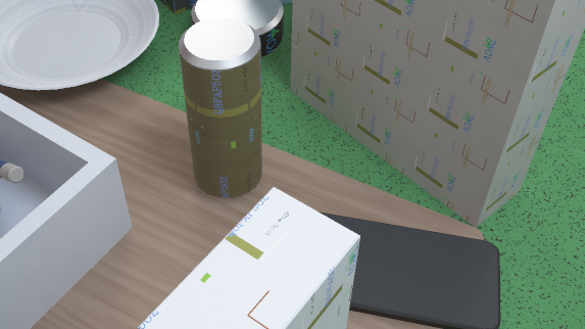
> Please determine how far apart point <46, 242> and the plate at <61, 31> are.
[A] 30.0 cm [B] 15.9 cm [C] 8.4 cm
A
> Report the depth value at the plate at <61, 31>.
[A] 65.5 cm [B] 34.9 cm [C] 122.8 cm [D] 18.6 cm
A
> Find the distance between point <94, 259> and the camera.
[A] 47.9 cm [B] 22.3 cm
A
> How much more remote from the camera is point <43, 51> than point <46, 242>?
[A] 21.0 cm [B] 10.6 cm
A
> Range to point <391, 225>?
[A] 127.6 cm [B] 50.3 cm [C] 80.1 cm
B
